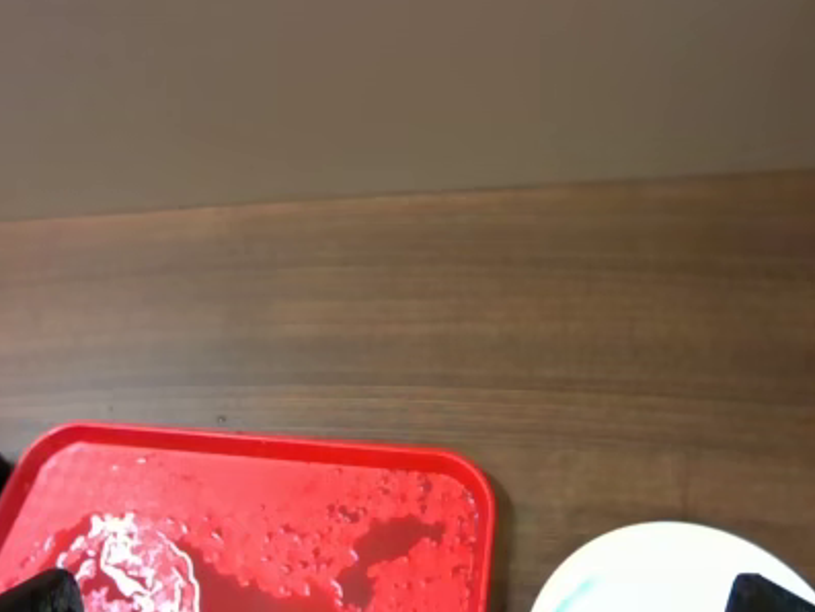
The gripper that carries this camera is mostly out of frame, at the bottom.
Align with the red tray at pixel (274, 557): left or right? I'm going with left.
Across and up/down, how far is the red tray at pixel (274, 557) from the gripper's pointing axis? It's 9.6 centimetres left and 26.3 centimetres down in the gripper's frame.
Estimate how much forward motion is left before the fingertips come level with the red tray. 31.0 centimetres or so.
